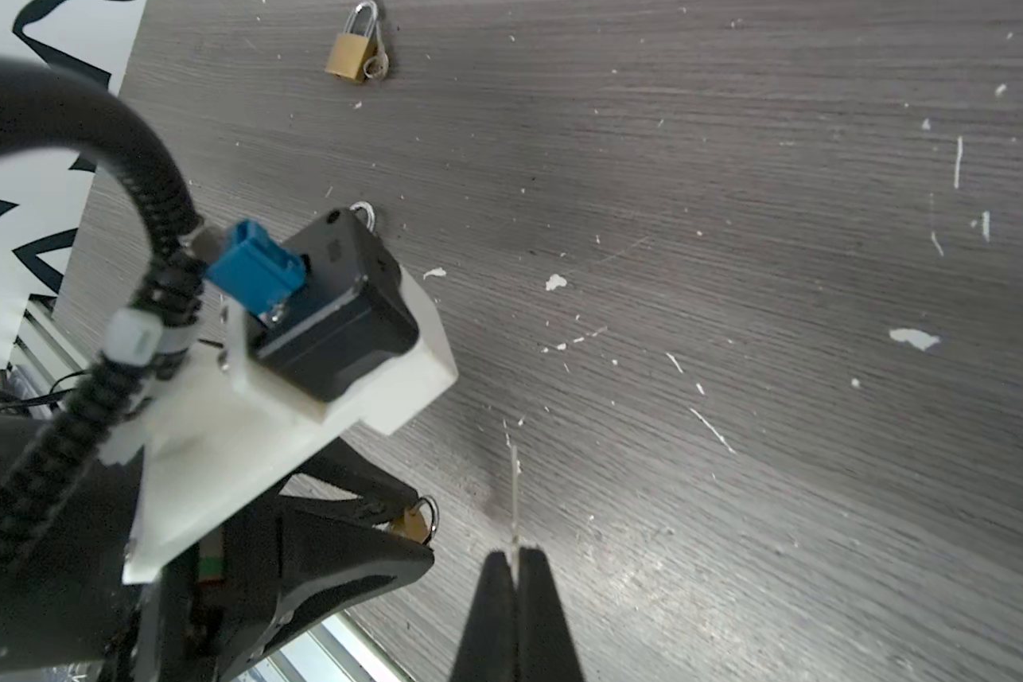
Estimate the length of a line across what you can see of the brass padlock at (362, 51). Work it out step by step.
True span ≈ 4.9 cm
Edges: (352, 80), (378, 8)
Span in pixels = sqrt((378 - 352)^2 + (80 - 8)^2) = 77 px
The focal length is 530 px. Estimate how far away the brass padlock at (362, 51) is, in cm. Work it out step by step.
Distance = focal length * true span / span in pixels = 530 * 4.9 / 77 = 33.7 cm
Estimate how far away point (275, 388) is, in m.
0.119
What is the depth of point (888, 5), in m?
0.198
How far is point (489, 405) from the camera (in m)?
0.261
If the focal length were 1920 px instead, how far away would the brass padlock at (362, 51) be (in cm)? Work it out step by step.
Distance = focal length * true span / span in pixels = 1920 * 4.9 / 77 = 122.2 cm
